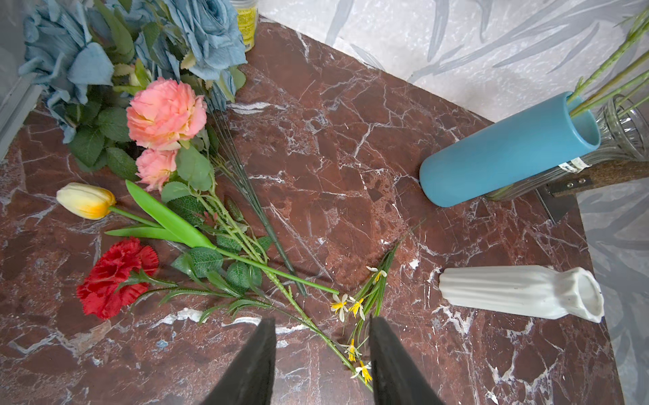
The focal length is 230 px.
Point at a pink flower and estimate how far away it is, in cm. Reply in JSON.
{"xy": [165, 113], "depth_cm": 20.6}
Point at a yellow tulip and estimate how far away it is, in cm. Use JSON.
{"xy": [86, 200], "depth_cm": 23.8}
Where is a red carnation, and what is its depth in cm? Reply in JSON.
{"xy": [127, 256], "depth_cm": 22.5}
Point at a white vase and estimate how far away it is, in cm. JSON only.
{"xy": [521, 290], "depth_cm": 28.4}
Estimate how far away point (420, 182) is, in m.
0.44
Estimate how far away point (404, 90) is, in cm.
49.8
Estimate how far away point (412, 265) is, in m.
0.39
